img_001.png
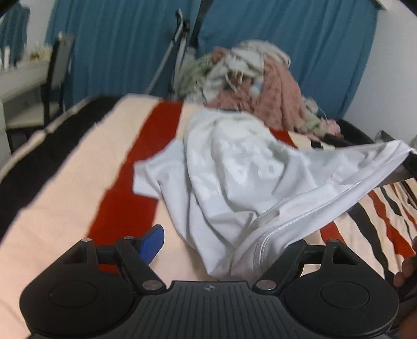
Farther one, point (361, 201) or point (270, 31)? point (270, 31)
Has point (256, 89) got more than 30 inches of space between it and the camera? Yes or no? yes
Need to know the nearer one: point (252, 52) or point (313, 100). point (252, 52)
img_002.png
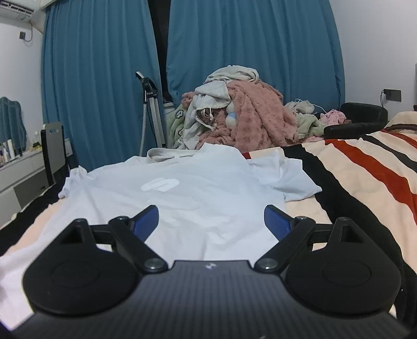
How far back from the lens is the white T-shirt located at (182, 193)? 16.4 inches
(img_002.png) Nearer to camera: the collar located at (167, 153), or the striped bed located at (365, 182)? the striped bed
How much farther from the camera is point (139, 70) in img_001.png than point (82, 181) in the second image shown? 29.5 inches
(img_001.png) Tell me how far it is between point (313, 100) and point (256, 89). 30.4 inches
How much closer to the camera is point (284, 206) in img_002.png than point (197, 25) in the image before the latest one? 31.3 inches
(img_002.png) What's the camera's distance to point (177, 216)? 13.5 inches
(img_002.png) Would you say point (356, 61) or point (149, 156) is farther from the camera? point (356, 61)
